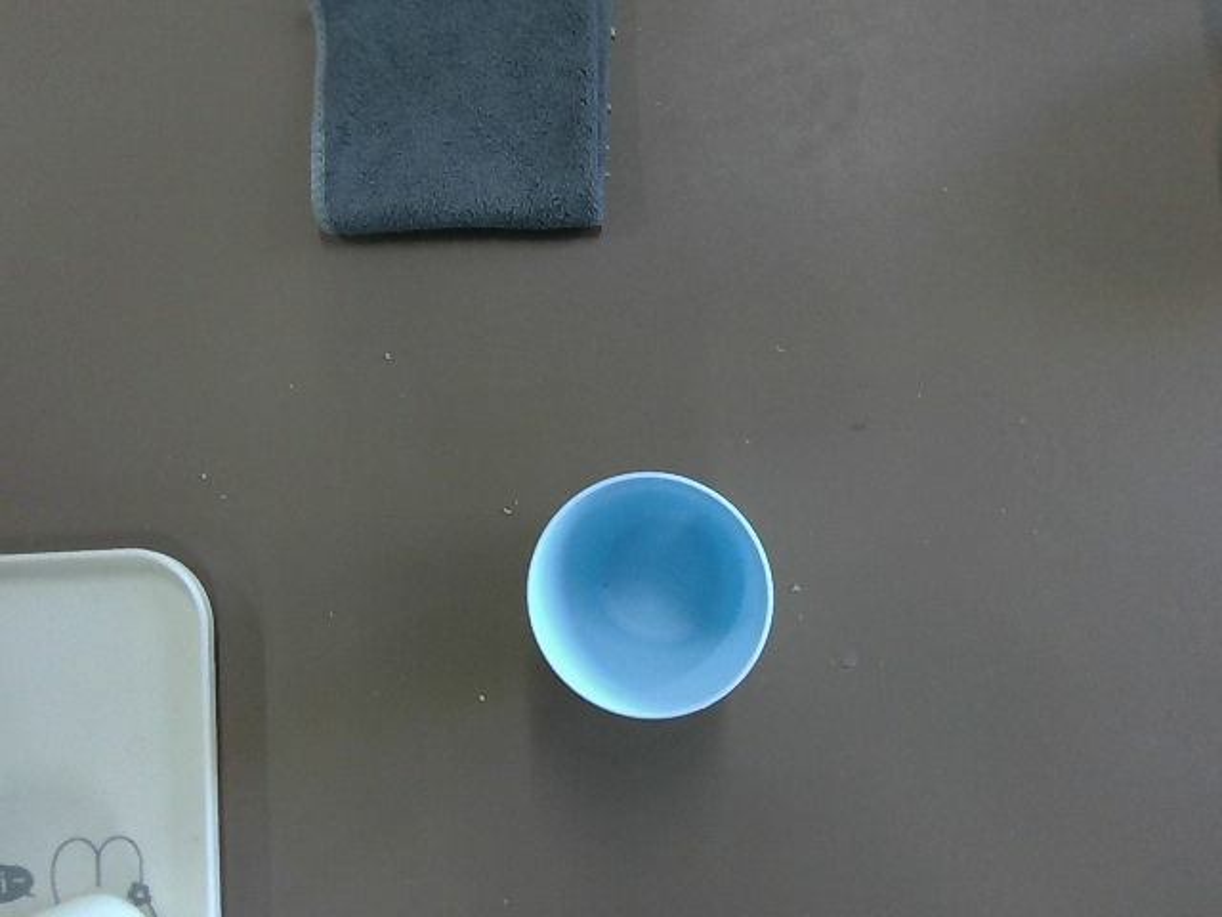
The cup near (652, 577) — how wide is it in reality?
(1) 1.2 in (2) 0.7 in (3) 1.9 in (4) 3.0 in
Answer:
(4) 3.0 in
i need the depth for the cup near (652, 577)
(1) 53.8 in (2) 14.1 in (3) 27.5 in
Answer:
(2) 14.1 in
